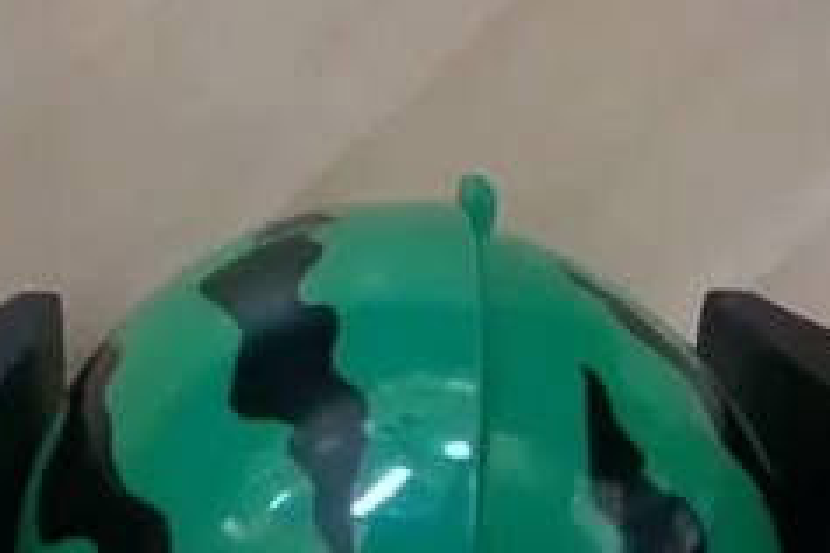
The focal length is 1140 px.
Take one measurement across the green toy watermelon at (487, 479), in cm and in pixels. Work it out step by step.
Physical size: about 5.0 cm
Endpoints: (33, 479), (765, 479)
Size in the image = 765 - 33 = 732 px
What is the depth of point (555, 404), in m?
0.070
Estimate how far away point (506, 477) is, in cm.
6.7
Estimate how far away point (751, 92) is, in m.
0.129
